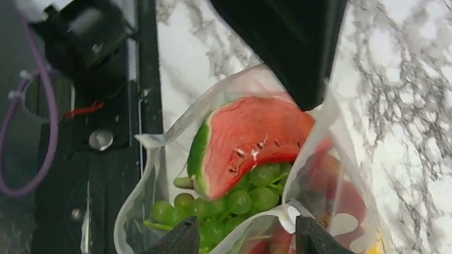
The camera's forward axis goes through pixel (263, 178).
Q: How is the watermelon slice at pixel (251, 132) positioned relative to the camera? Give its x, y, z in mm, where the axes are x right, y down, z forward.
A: [-9, -34, 267]
